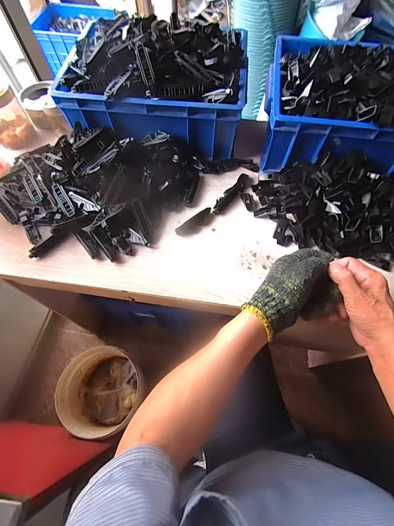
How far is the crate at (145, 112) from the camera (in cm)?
50.6
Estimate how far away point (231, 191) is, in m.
0.492
